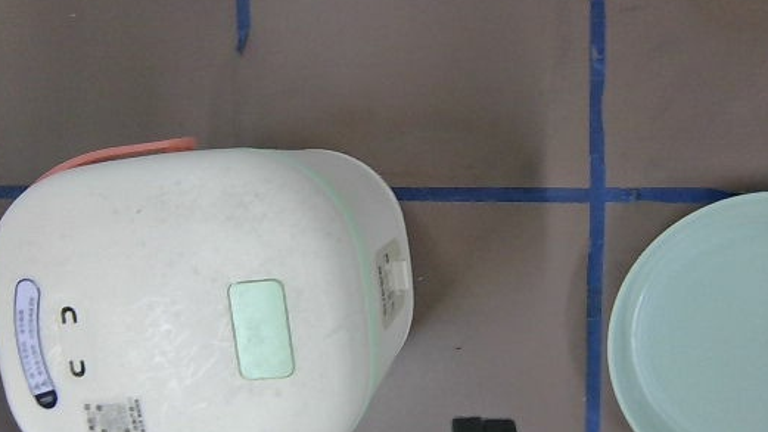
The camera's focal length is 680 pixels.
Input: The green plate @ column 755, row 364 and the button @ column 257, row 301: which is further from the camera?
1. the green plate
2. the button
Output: 1.
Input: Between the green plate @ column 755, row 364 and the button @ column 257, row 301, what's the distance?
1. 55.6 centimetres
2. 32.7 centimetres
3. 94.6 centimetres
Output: 2.
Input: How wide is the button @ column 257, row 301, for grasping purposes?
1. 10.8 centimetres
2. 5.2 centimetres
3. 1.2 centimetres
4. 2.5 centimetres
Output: 4.
